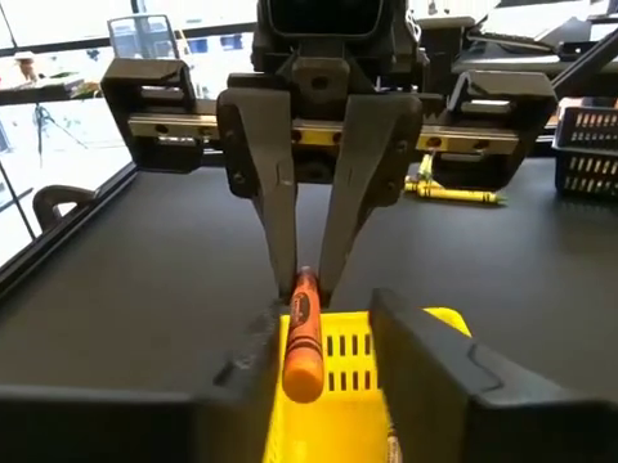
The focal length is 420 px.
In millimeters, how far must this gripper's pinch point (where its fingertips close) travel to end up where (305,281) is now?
28

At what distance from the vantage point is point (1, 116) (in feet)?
10.426

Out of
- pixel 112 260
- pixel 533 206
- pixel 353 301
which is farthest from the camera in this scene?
pixel 533 206

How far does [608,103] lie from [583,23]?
34.0 cm

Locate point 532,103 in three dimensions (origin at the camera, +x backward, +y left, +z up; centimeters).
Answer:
(-17.0, -8.7, 5.0)

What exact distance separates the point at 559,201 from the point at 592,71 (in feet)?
0.588

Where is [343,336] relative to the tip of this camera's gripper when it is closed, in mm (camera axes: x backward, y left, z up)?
(-125, -17, -39)

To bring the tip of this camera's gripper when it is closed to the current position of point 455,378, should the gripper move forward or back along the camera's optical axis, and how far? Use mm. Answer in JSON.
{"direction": "back", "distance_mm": 47}

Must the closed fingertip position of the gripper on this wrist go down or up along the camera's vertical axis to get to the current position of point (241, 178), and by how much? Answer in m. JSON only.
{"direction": "up", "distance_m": 0.043}

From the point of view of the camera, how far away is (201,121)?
17.5 cm

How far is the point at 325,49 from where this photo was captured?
0.163 m

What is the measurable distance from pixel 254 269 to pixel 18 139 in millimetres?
3801

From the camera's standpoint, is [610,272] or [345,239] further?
[610,272]

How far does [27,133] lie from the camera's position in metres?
3.242

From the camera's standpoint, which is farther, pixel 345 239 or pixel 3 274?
pixel 3 274

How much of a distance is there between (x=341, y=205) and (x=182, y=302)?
0.763 feet

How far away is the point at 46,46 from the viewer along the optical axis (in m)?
2.929

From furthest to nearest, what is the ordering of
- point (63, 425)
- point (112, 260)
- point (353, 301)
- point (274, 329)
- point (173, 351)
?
point (112, 260)
point (353, 301)
point (173, 351)
point (274, 329)
point (63, 425)

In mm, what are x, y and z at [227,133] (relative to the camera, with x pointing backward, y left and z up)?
(-167, 33, 40)

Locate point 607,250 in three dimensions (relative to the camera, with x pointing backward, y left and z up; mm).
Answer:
(-379, -258, -16)

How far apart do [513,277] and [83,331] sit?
0.348 m

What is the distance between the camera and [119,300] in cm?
34.6

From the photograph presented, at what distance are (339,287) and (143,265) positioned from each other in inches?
7.42

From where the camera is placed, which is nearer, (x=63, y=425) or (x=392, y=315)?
(x=63, y=425)

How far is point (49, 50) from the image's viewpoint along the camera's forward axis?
2933mm

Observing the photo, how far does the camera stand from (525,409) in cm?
4.7

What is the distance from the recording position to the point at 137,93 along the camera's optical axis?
17.2cm
